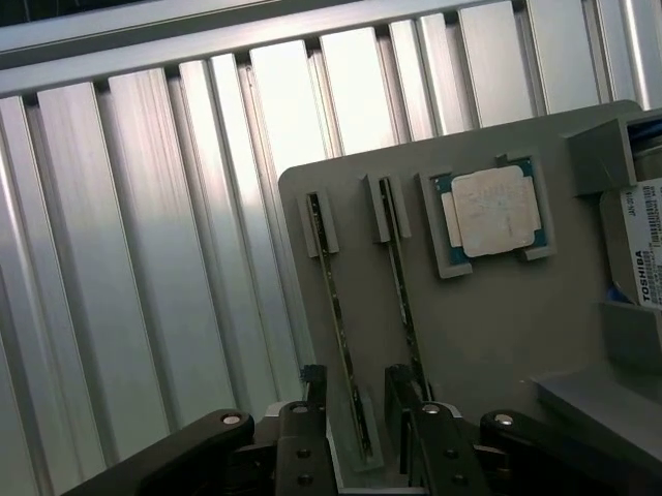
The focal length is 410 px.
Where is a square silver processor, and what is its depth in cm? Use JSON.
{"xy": [491, 213], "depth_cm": 20.9}
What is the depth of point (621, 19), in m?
0.23
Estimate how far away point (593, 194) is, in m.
0.22
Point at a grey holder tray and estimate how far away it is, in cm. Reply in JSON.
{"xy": [487, 341], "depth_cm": 22.3}
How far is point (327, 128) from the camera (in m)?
0.23
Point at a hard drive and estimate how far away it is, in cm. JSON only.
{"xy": [647, 258], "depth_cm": 19.2}
